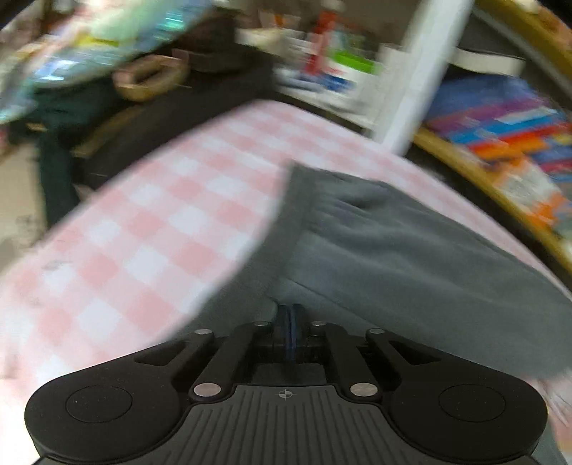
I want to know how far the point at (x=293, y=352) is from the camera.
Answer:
9.7 cm
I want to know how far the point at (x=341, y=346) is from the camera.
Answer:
8.3 cm
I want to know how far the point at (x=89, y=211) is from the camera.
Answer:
17.7 cm
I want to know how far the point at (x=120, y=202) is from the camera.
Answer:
19.0 cm
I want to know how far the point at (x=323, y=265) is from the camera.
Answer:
19.7 cm
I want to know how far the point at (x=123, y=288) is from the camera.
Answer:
15.2 cm
